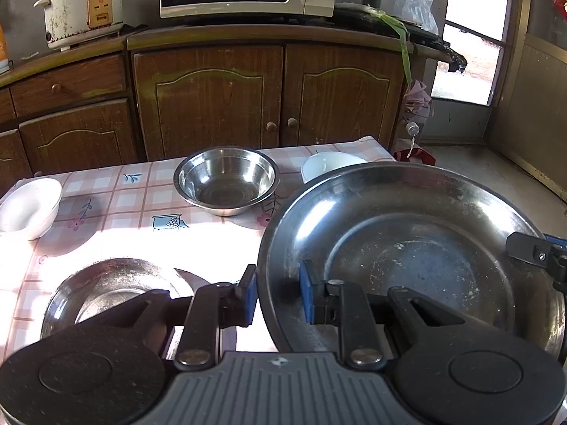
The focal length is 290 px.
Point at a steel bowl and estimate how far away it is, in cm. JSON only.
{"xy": [223, 181], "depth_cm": 50.6}
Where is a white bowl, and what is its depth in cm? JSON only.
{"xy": [34, 199], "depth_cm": 40.4}
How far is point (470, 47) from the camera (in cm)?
145.1
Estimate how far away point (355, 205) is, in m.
0.212
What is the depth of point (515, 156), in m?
1.667
